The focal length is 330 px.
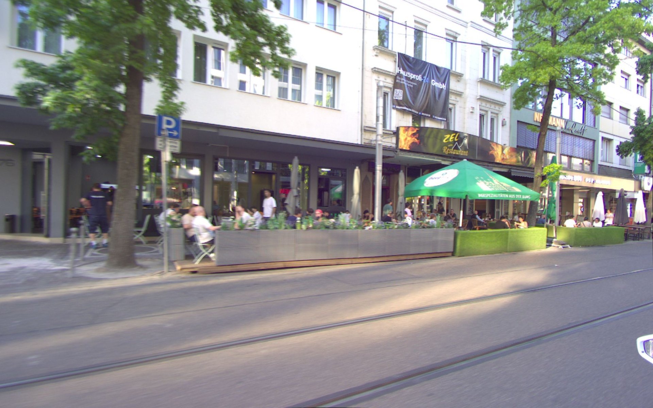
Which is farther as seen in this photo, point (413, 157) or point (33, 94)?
point (413, 157)

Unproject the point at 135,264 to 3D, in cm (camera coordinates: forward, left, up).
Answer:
(755, 436, -125)

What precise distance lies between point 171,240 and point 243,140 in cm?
517

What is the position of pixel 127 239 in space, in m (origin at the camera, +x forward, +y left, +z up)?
(7.43, 4.47, -0.70)

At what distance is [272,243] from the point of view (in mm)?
8077

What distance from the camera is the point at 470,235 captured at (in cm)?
1161

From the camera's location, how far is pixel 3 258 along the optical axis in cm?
760

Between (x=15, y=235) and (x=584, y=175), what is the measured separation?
94.1ft

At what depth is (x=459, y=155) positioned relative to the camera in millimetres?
15998

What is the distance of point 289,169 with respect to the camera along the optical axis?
363 inches

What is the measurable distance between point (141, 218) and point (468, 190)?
1120cm

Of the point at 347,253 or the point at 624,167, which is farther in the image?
the point at 624,167

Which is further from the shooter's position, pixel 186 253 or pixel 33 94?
pixel 186 253

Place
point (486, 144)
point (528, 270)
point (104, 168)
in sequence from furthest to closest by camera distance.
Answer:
point (104, 168), point (486, 144), point (528, 270)

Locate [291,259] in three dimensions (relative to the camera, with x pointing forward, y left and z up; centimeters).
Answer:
(838, 95, -129)

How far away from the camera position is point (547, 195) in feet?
56.0

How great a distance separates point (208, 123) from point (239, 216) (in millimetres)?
3707

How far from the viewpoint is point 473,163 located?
13.6m

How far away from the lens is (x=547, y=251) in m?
11.9

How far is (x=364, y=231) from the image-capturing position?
9.40m

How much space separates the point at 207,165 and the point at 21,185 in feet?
20.1

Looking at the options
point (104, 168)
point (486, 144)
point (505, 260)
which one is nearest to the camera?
point (505, 260)

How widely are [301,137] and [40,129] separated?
25.7 feet
